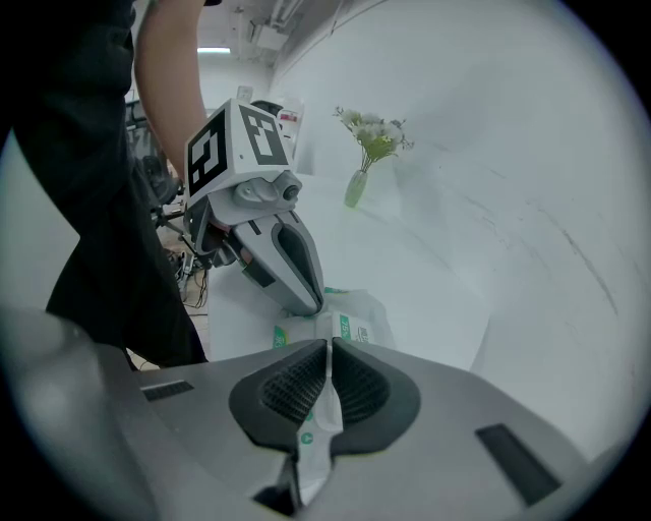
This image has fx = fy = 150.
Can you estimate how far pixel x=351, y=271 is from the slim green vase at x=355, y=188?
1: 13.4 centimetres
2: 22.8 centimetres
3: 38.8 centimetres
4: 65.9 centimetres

3

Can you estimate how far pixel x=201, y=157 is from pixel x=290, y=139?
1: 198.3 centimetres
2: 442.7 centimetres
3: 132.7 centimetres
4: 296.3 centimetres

1

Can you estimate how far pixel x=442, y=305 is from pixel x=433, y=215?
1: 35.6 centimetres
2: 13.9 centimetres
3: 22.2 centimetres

1

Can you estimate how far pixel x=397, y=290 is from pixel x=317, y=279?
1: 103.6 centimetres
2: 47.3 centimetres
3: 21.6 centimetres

3

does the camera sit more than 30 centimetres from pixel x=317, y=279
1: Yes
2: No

2

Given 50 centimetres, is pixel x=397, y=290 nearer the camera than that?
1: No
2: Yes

2

